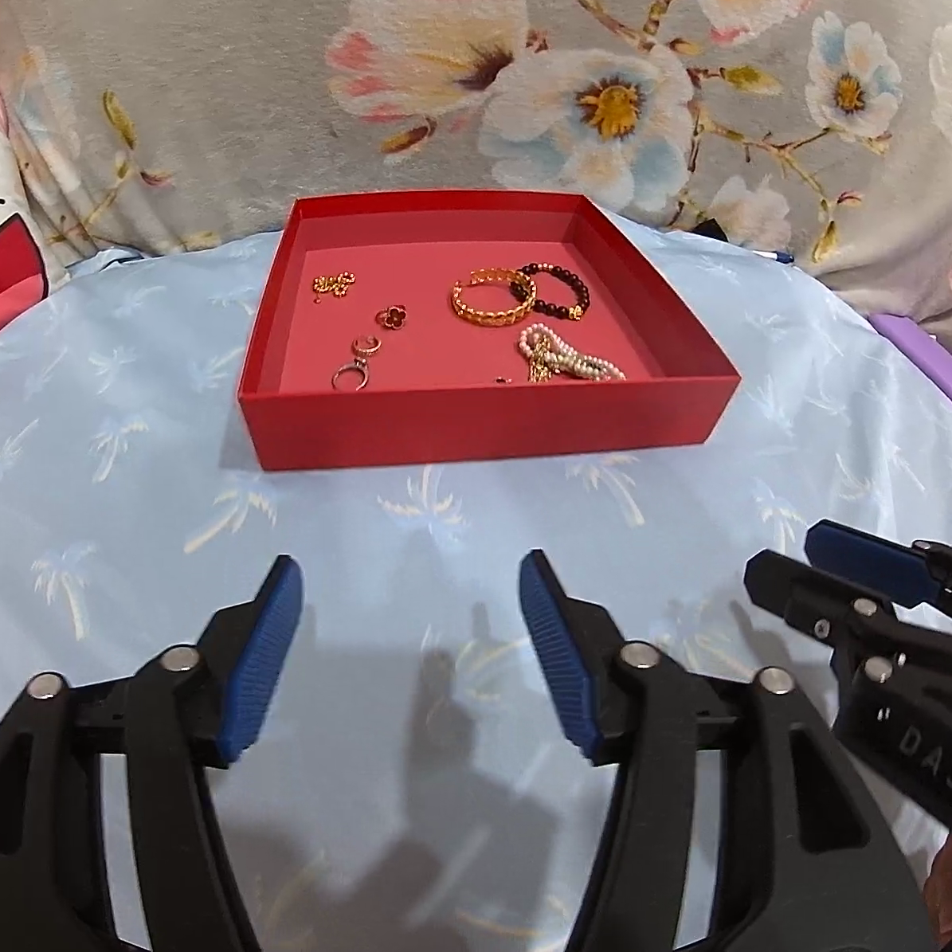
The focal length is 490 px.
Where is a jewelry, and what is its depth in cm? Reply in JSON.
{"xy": [479, 277], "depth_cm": 34.0}
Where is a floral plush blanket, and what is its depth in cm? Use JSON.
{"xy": [148, 72], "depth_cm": 31.7}
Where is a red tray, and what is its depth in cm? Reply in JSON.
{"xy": [431, 403], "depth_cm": 20.3}
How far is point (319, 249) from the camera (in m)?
0.38
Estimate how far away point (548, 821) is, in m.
0.11
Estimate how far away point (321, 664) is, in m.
0.15
